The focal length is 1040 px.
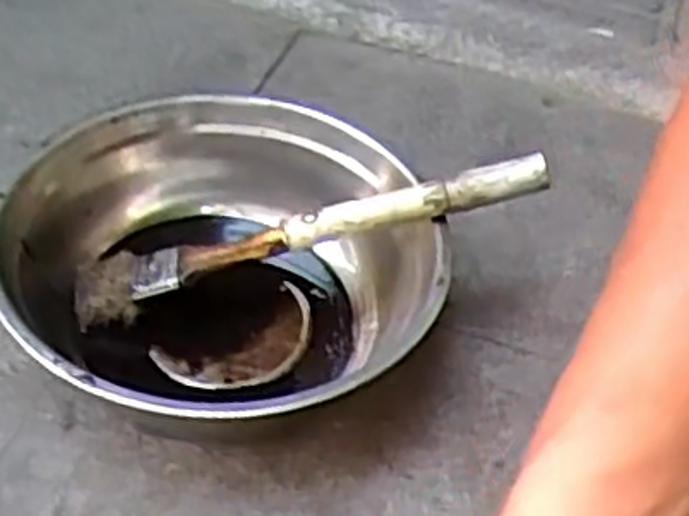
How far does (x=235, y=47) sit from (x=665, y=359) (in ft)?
1.95

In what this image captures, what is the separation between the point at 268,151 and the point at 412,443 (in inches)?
8.54

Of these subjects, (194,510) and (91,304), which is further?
(91,304)

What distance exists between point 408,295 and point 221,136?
0.16 meters

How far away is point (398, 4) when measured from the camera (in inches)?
33.59

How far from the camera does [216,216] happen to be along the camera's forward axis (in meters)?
0.68

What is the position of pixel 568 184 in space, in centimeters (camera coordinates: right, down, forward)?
(16.3, -5.4, 75.5)

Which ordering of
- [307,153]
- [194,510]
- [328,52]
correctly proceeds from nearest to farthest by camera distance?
[194,510]
[307,153]
[328,52]

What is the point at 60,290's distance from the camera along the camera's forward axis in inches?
23.65

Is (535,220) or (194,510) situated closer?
(194,510)

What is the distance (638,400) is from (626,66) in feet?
1.99

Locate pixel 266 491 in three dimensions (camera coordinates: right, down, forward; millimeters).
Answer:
(-41, 124, 553)

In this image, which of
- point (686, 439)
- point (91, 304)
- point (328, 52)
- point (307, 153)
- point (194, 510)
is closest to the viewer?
point (686, 439)

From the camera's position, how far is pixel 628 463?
283 millimetres

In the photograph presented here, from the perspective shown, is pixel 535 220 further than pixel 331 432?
Yes

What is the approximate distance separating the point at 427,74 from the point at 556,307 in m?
0.25

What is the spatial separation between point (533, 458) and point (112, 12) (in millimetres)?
650

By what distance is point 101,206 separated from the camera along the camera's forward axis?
0.64m

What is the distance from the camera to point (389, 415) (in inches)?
23.58

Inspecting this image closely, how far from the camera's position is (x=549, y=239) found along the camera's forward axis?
0.70 metres

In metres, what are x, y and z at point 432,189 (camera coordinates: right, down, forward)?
(0.049, -0.038, 0.582)

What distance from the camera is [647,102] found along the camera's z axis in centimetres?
82.4

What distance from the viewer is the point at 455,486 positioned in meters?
0.56
